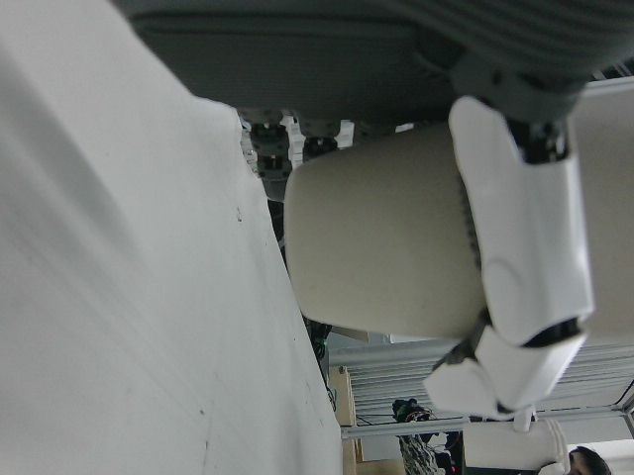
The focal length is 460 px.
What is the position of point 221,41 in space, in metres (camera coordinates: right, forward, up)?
(-0.017, 0.080, 0.034)

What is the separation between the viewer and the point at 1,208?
0.194 metres

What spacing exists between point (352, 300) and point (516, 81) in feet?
0.211

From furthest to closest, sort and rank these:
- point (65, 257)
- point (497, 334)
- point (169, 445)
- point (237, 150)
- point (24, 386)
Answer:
point (237, 150)
point (169, 445)
point (65, 257)
point (24, 386)
point (497, 334)

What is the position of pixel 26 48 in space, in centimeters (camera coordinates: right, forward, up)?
(-14.1, 22.0, 9.0)

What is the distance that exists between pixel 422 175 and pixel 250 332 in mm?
484

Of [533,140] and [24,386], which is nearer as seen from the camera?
[533,140]

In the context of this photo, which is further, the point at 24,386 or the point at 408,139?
the point at 24,386

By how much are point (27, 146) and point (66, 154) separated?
2.9 centimetres

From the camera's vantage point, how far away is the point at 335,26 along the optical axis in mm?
75

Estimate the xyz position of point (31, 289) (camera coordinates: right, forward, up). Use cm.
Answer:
(-12.9, 20.6, -2.4)

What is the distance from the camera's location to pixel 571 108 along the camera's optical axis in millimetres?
71

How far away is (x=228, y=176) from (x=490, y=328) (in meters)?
0.474

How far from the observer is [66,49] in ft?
0.829

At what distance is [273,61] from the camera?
85 mm

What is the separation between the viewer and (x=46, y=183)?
0.733 feet

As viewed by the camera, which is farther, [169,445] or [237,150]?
[237,150]

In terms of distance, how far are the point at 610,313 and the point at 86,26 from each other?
30.4cm

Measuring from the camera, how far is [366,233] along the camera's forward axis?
0.358 feet

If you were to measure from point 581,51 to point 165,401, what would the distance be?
329 mm

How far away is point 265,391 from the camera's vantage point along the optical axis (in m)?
0.604

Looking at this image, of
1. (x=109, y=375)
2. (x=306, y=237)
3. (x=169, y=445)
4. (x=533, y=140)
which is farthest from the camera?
(x=169, y=445)

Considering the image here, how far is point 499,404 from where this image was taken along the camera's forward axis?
0.106m
